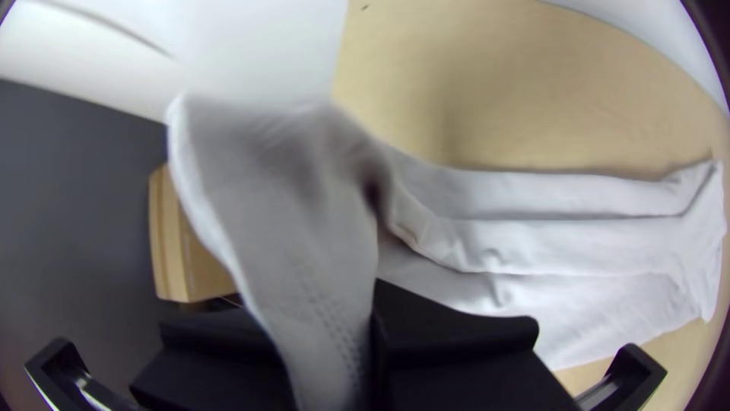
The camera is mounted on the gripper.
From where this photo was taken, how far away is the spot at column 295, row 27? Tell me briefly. From the viewpoint of this photo, the spot at column 295, row 27 is 341 millimeters away.
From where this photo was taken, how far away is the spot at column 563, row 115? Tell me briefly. From the viewpoint of this photo, the spot at column 563, row 115 is 168 millimeters away.
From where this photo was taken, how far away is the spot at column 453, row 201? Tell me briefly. From the viewpoint of this photo, the spot at column 453, row 201 is 196 millimeters away.
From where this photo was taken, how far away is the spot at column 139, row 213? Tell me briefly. From the viewpoint of this photo, the spot at column 139, row 213 is 816 millimeters away.
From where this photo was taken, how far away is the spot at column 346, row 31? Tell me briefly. From the viewpoint of this photo, the spot at column 346, row 31 is 254 millimeters away.
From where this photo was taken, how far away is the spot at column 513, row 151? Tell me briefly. From the viewpoint of this photo, the spot at column 513, row 151 is 188 millimeters away.
